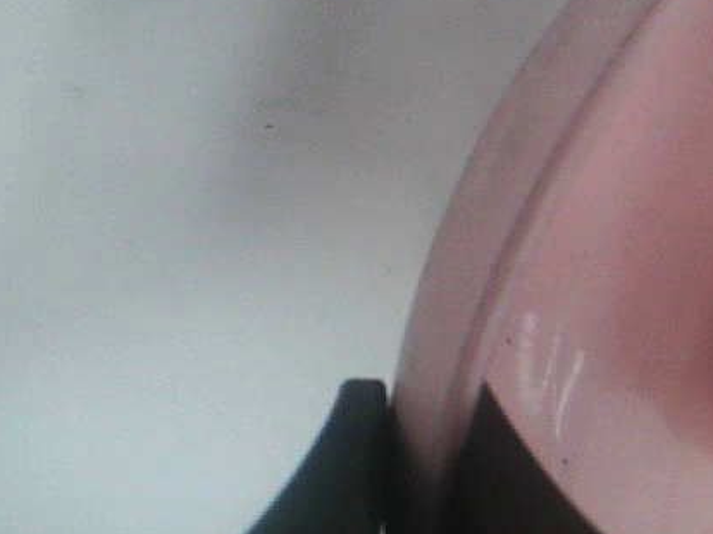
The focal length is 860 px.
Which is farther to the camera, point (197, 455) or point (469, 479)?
point (197, 455)

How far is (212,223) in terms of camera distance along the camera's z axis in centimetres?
21.3

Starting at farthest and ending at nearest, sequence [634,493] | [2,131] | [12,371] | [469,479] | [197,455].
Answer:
[197,455]
[12,371]
[2,131]
[634,493]
[469,479]

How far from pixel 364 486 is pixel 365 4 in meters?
0.144

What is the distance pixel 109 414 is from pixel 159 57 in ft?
0.296

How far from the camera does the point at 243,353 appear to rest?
9.01 inches

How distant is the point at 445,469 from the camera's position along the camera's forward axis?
9.4cm

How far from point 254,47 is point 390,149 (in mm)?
44

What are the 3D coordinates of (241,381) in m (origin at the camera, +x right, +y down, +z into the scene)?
(-0.030, 0.030, 0.232)

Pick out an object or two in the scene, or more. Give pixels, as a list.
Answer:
- pink plate (663, 180)

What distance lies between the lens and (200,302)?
0.720 feet

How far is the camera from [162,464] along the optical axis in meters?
0.233

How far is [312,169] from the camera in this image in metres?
0.216

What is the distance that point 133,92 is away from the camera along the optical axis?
0.642ft

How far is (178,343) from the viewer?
0.222m

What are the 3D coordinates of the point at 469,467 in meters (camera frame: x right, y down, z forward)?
(0.012, 0.021, 0.092)

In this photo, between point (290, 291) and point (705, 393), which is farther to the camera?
point (290, 291)

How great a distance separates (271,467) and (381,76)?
0.112 m
